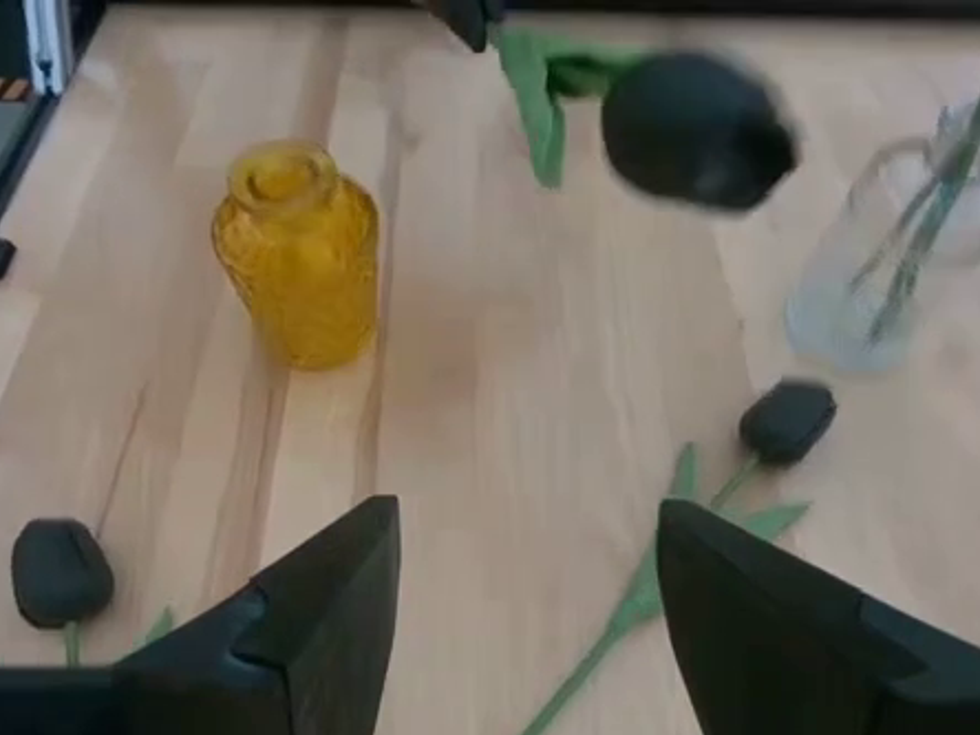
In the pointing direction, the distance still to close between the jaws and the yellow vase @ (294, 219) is 202 millimetres.
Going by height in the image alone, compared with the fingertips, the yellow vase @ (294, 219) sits higher.
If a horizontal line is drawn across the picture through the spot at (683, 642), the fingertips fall above it.
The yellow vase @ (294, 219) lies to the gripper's left.
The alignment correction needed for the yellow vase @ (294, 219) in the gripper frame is 81 millimetres to the left and 23 millimetres up.
